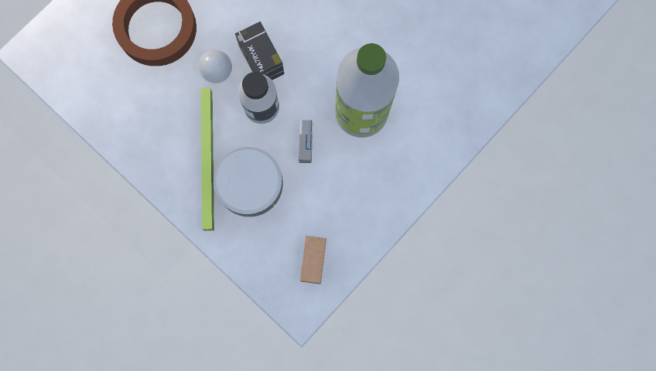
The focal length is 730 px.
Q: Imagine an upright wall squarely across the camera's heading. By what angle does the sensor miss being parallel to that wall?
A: 80°
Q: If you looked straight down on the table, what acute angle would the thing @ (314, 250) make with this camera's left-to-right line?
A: 83°
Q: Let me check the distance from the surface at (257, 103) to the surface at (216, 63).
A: 8.9 cm
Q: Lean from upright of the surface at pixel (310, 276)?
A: 90°
